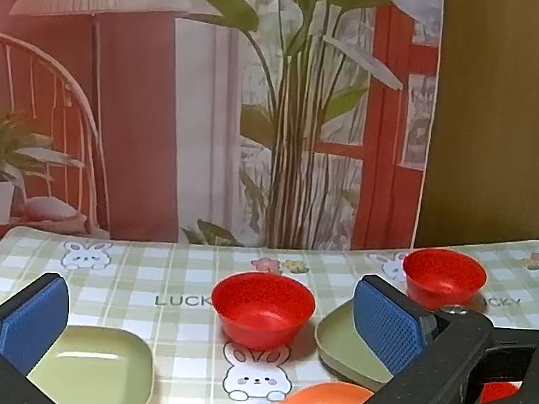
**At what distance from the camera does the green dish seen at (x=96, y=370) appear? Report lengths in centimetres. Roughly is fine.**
Roughly 52 centimetres.

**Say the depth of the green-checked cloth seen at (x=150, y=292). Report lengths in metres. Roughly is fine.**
Roughly 0.67 metres.

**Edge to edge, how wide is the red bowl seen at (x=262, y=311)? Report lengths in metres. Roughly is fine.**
Roughly 0.11 metres.

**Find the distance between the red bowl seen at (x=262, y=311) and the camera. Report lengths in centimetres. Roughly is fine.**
Roughly 62 centimetres.

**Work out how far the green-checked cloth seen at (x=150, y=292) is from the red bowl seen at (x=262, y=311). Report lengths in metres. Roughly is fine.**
Roughly 0.15 metres.

